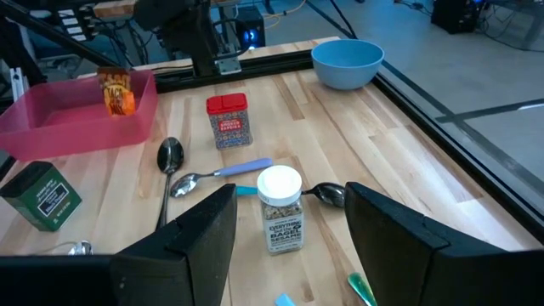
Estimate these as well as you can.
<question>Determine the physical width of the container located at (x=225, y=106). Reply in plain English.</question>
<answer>The container located at (x=225, y=106): about 2.3 inches.</answer>
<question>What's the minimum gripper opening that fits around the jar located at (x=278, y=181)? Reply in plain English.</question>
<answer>About 1.6 inches.</answer>
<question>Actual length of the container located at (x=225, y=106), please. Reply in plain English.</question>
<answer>3.5 inches end to end.</answer>
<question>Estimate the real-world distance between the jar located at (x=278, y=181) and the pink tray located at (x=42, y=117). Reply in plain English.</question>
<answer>Around 23.0 inches.</answer>
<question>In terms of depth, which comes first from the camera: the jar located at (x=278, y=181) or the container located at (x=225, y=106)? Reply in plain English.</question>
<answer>The jar sits closer.</answer>
